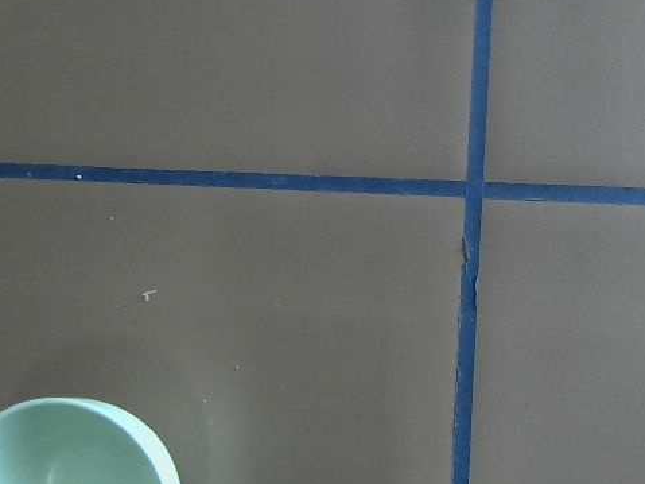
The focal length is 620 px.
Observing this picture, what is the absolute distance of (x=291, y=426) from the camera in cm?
38.9

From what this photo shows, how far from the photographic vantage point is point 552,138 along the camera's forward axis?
0.364 m

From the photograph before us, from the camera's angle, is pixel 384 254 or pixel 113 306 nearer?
pixel 384 254

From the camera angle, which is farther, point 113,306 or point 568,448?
point 113,306

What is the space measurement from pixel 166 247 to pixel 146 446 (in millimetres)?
122

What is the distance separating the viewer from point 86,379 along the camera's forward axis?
413mm

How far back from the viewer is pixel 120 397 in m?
0.409

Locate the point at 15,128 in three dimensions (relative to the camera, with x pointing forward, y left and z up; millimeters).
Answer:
(425, 204, 76)

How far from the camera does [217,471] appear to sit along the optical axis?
39.7 centimetres

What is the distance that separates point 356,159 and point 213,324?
0.137 m

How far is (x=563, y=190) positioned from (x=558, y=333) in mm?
85

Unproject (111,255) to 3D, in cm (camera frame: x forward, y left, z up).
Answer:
(41.2, 13.6, -0.8)

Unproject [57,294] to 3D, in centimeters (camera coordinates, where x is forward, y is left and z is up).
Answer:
(41.7, 17.2, -3.4)

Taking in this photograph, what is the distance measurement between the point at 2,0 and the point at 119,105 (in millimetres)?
114

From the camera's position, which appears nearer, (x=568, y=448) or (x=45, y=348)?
(x=568, y=448)

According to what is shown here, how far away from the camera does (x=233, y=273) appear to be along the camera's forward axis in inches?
15.64

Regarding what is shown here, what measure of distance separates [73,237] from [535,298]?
29.5 cm

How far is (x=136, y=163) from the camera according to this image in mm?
410

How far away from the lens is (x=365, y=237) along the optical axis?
1.257ft

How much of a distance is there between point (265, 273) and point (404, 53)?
0.162 metres

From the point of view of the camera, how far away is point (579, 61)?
362 mm
